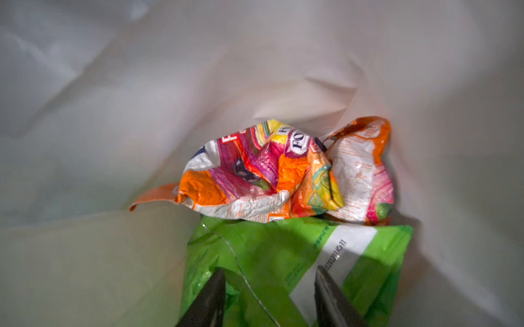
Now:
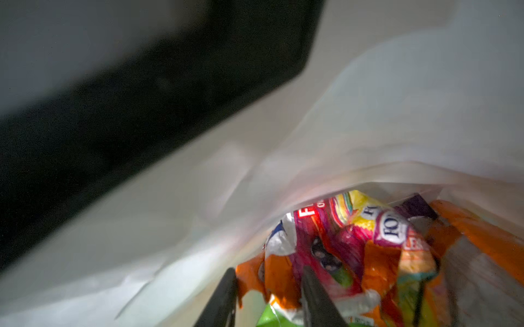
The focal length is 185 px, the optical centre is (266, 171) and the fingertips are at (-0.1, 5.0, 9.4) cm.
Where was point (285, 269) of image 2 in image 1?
[203, 179]
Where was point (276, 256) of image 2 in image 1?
[195, 171]
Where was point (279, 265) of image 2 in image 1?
[198, 177]
